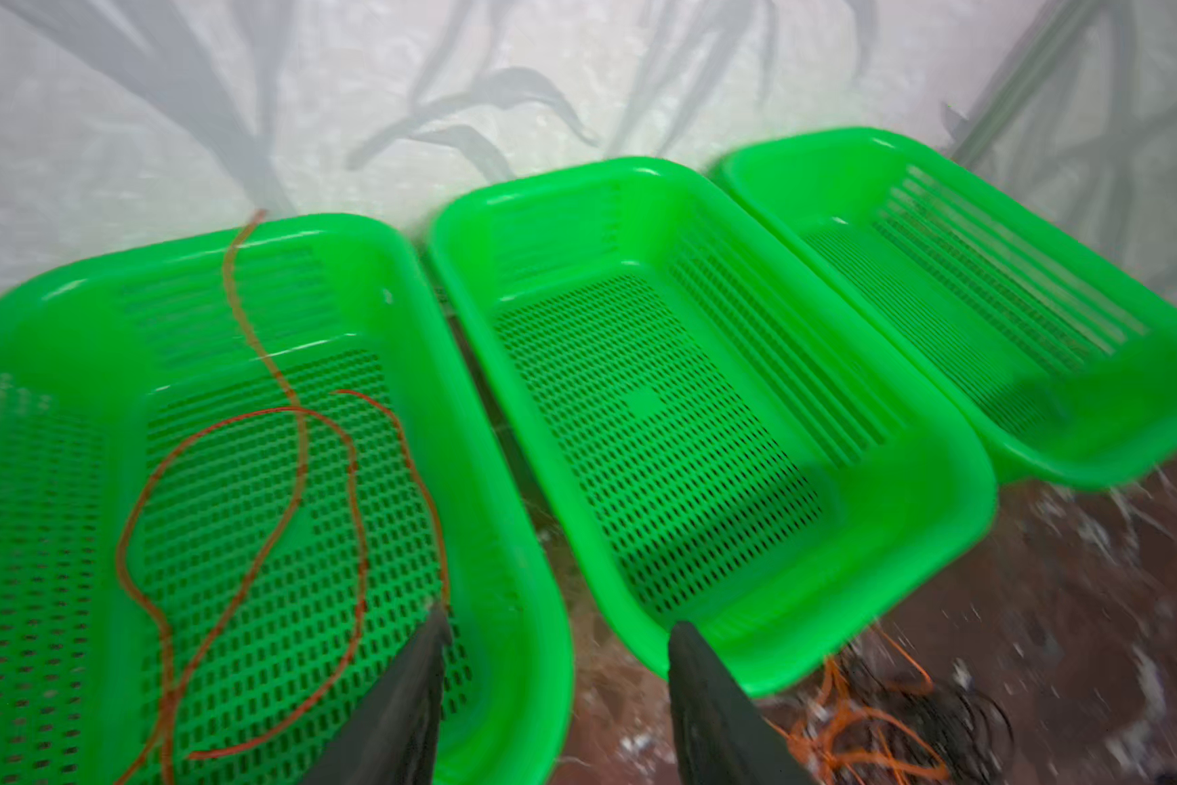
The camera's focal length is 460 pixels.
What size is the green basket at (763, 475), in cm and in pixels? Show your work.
Actual span ≈ 37.2 cm
Edges: (521, 180), (865, 623)
Span in the image = √((865 - 521)² + (623 - 180)²) = 561 px
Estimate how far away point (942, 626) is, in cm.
31.3
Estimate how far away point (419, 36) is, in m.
0.31
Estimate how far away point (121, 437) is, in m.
0.33
